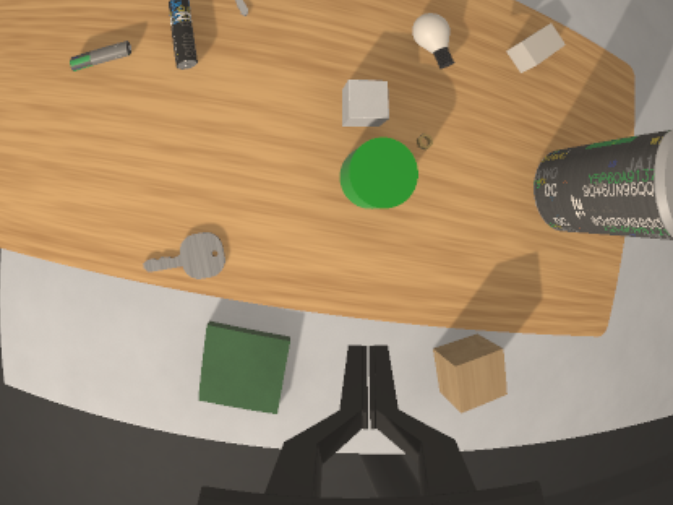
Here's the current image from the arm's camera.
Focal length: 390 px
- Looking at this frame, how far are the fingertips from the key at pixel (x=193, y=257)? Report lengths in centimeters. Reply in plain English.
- The key at pixel (x=193, y=257) is located 14.0 centimeters from the end effector's fingertips.
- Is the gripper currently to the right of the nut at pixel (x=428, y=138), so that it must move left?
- no
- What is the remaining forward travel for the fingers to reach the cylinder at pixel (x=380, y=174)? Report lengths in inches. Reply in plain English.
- The approach depth from the fingertips to the cylinder at pixel (x=380, y=174) is about 4.2 inches.
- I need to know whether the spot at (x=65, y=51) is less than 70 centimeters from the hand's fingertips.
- yes
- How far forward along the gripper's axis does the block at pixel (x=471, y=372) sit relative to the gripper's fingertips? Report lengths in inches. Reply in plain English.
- Counting only the direction the gripper points, the block at pixel (x=471, y=372) is ahead of the jaw tips by 2.5 inches.
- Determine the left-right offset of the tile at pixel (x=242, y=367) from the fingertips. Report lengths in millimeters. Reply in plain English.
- The arm's lateral step to align the jaws with the tile at pixel (x=242, y=367) is 80 millimeters to the left.
